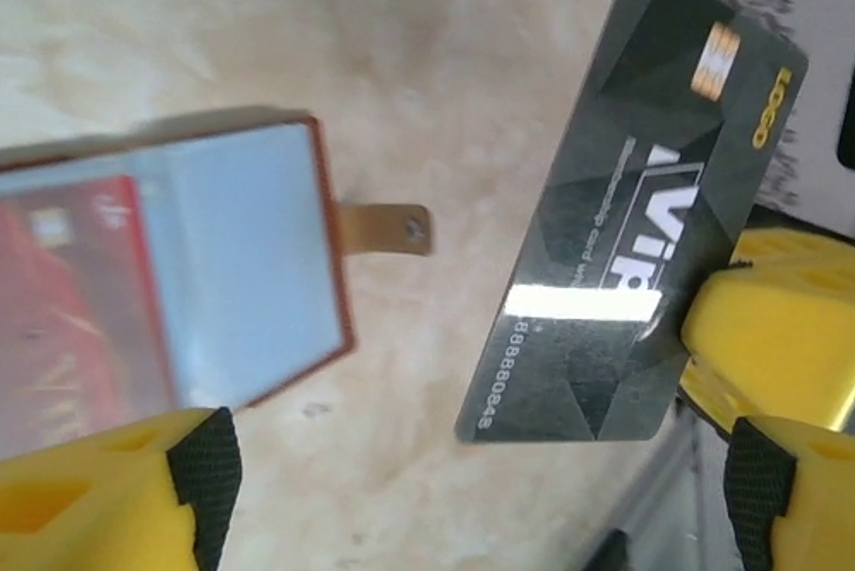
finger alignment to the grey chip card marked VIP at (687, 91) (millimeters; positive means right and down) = +35, -38
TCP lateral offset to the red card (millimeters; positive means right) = -123
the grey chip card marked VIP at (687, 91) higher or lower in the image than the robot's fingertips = higher
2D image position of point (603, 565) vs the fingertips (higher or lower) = lower
